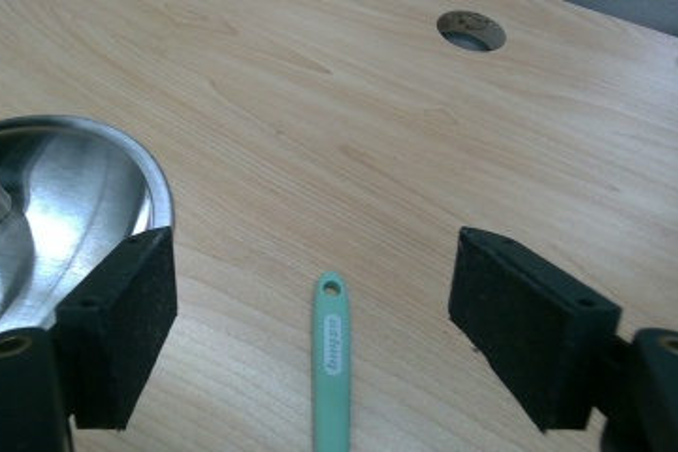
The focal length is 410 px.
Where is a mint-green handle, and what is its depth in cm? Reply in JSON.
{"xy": [332, 306], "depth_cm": 17.3}
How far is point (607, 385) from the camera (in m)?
0.066
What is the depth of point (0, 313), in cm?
16.9
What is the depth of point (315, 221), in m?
0.202
